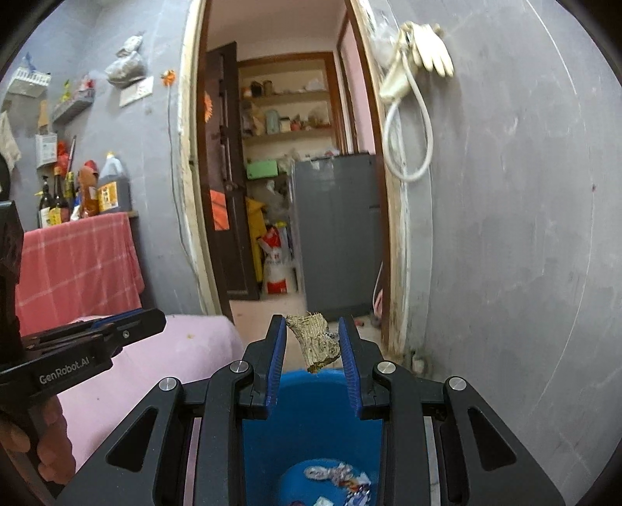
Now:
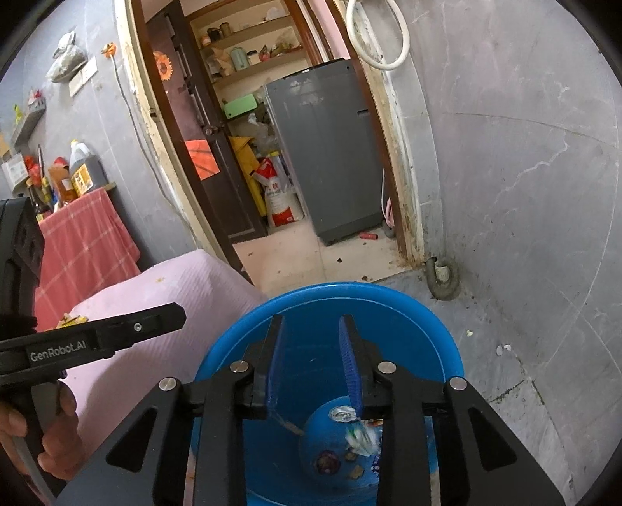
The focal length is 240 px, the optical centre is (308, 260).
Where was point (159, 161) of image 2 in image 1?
[185, 209]
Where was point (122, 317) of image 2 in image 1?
on the gripper
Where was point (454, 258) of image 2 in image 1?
[431, 354]
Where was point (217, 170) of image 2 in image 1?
[226, 226]
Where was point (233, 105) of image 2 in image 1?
[255, 167]
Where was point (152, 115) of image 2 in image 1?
[190, 162]
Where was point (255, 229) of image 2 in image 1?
[248, 292]
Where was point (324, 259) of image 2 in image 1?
hidden
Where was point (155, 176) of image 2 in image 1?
[178, 222]
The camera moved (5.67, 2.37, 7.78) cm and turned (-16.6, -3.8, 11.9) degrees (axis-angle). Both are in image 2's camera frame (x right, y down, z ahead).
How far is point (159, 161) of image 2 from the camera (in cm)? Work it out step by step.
Same point in image 1: (185, 209)
Lens distortion: too large to triangulate
Estimated depth ≈ 61.2 cm
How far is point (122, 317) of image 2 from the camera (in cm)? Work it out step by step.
Same point in image 1: it moves with the camera, so can't triangulate
Estimated depth ≈ 10.7 cm
